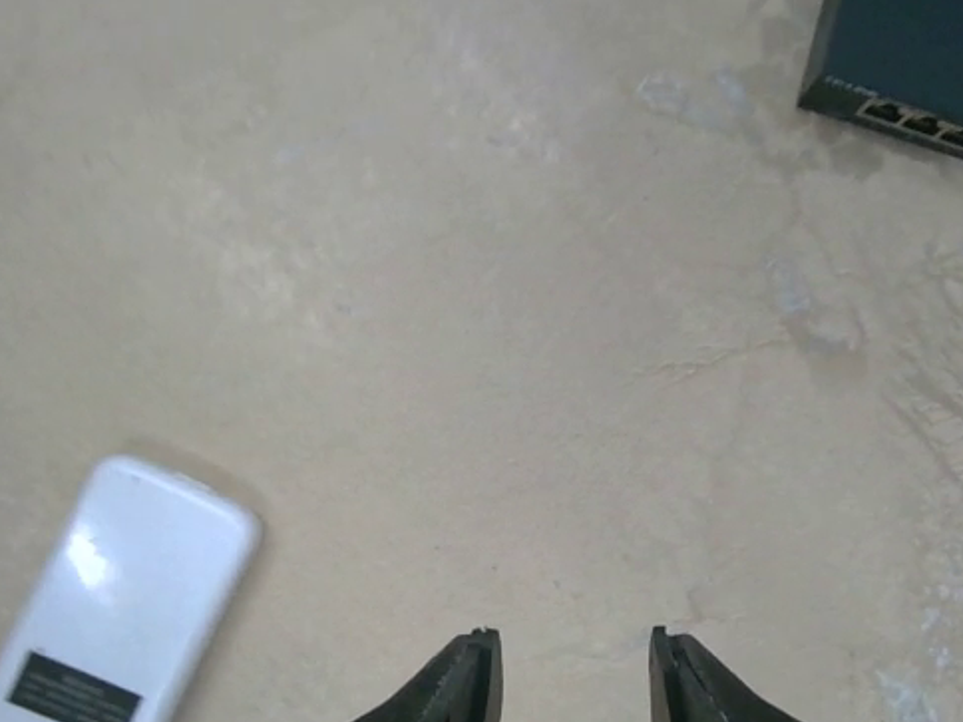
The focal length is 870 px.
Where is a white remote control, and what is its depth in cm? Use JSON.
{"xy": [152, 553], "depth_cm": 26.6}
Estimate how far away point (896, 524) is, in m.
0.31
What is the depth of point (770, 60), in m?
0.31
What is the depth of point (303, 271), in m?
0.29
